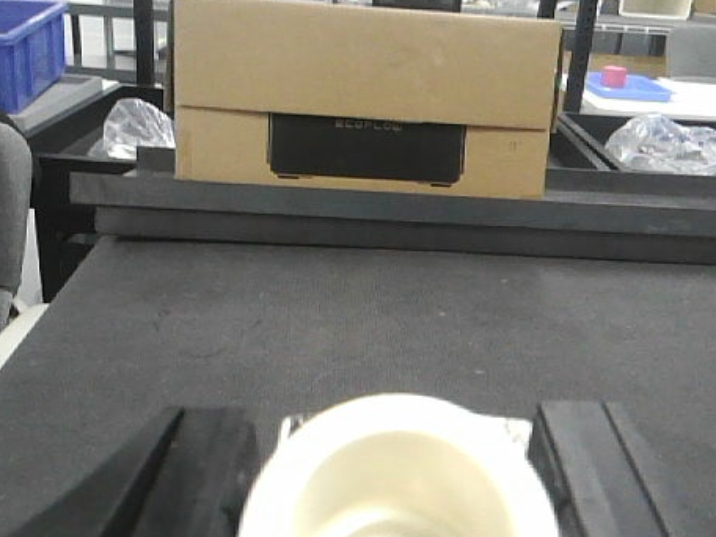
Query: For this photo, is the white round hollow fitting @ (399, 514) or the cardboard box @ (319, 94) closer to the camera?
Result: white round hollow fitting
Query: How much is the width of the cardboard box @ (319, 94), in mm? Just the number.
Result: 209
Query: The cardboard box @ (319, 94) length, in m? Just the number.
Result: 0.446
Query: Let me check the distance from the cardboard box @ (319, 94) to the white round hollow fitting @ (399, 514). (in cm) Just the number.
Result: 83.9
